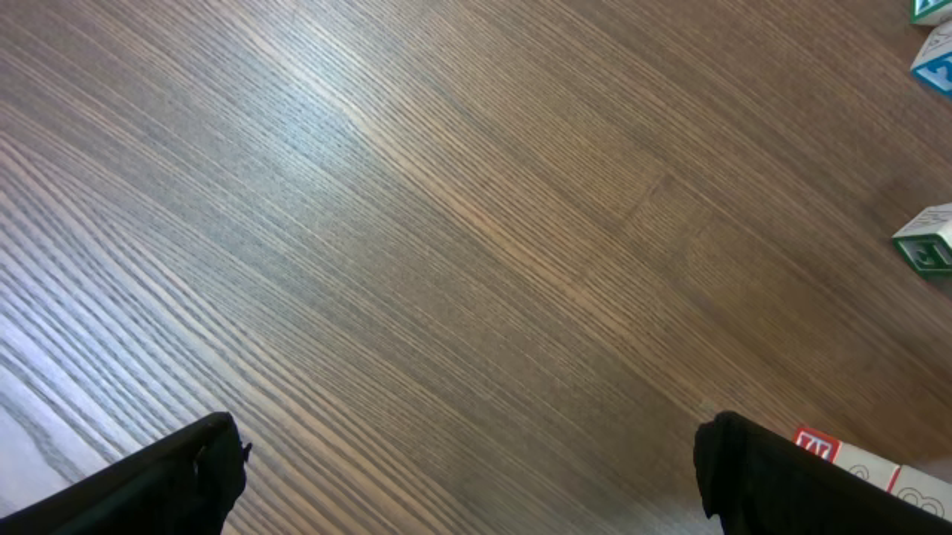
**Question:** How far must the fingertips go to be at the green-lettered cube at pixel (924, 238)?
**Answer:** Approx. 0.313m

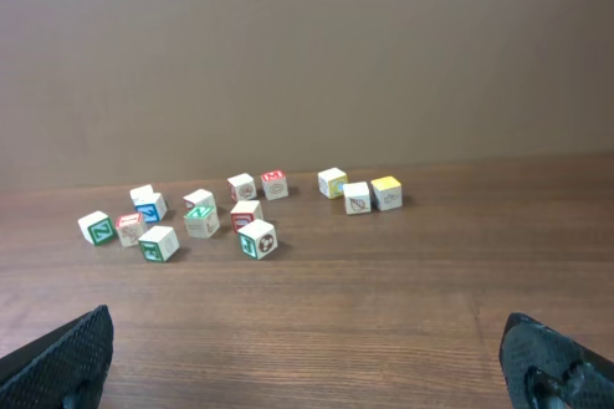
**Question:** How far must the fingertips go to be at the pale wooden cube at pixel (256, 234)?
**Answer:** Approx. 0.352m

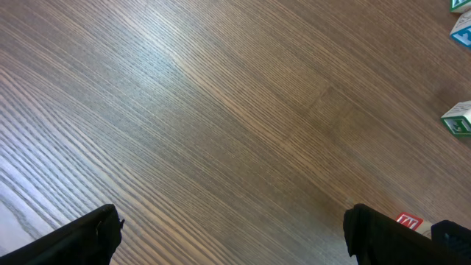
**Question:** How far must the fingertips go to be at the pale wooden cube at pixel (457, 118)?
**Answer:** Approx. 0.313m

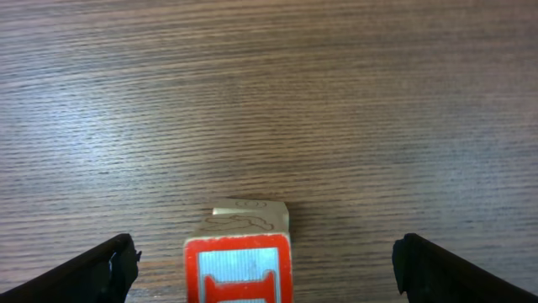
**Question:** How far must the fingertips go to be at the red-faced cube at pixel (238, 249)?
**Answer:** Approx. 0.022m

